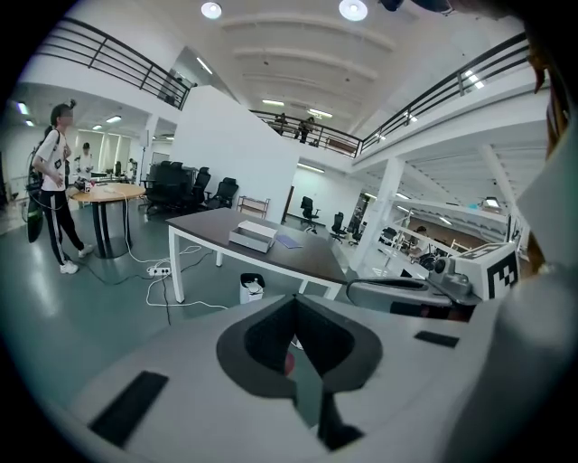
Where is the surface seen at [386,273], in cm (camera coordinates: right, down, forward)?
(185.6, 88.2, 223.2)

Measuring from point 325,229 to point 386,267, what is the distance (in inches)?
142.55

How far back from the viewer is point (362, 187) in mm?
5663

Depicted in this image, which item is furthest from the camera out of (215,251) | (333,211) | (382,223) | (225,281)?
(333,211)

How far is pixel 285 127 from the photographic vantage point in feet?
14.667

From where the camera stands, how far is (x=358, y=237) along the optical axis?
5.691 metres

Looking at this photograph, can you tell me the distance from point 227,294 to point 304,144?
4.902 m

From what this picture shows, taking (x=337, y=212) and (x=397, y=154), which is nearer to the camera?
(x=397, y=154)

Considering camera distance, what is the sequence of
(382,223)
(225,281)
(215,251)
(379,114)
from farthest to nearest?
(379,114) > (382,223) > (215,251) > (225,281)

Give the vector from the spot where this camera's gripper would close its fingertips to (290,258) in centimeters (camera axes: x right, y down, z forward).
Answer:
(-1.0, 13.0, 70.1)

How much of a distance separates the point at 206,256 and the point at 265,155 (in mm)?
2661

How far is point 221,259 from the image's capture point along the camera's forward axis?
163.3 centimetres

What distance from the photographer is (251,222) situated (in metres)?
0.976

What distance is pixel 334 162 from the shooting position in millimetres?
4473

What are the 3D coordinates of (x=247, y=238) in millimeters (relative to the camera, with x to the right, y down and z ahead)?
(-244, 59, 756)

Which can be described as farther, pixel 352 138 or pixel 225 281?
pixel 352 138

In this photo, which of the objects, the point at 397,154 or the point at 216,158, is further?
the point at 216,158

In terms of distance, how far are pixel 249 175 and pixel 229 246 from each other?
2954mm

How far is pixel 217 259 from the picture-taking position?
1.595 metres

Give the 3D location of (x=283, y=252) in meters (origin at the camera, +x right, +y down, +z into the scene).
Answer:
(-0.048, 0.159, 0.855)

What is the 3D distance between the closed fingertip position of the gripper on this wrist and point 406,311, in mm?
100

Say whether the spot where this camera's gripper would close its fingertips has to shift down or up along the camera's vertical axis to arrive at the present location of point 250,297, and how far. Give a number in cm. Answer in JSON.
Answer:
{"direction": "down", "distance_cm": 56.1}

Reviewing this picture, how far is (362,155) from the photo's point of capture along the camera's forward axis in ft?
11.224

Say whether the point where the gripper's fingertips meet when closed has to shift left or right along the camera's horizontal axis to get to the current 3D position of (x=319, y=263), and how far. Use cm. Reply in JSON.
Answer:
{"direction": "right", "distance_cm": 17.6}

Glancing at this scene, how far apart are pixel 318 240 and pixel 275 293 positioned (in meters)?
0.812

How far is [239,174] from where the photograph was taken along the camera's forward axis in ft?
10.555

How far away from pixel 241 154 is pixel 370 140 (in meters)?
4.178
